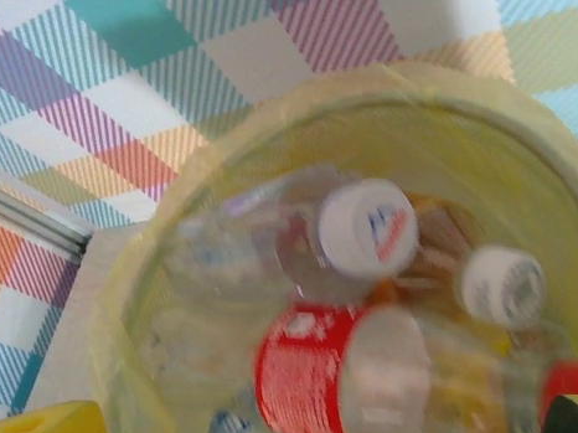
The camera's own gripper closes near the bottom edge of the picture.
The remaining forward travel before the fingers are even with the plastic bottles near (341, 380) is 7 centimetres.
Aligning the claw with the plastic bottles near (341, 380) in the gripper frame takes 1 centimetre to the right and 5 centimetres down.
